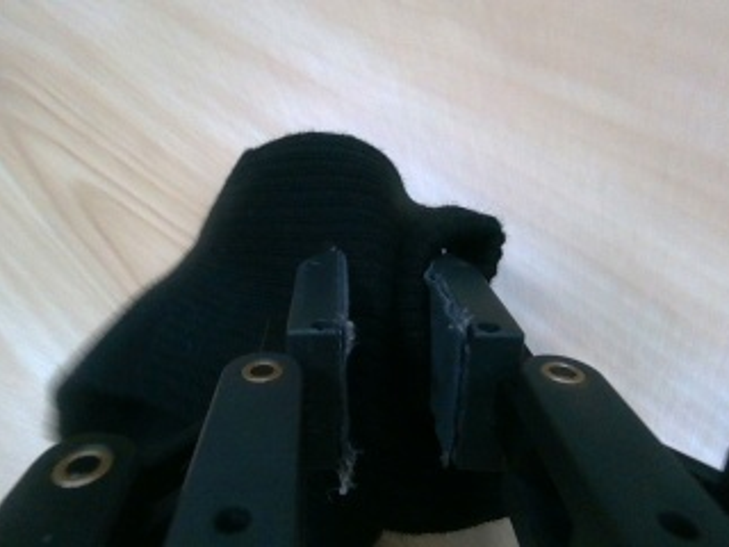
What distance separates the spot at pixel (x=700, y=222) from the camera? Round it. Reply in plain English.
From the viewpoint of this photo, the spot at pixel (x=700, y=222) is 0.15 metres away.
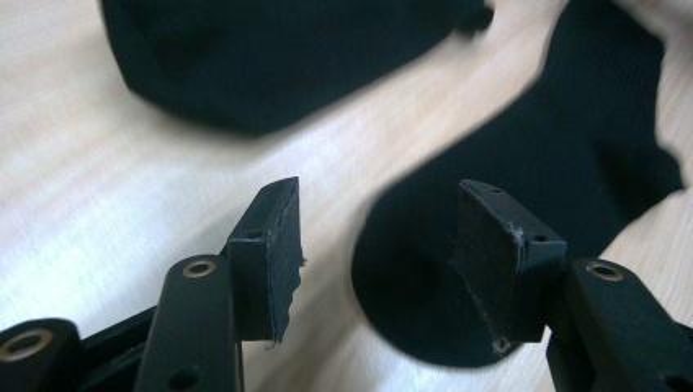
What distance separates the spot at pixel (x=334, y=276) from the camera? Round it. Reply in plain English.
From the viewpoint of this photo, the spot at pixel (x=334, y=276) is 0.13 metres away.
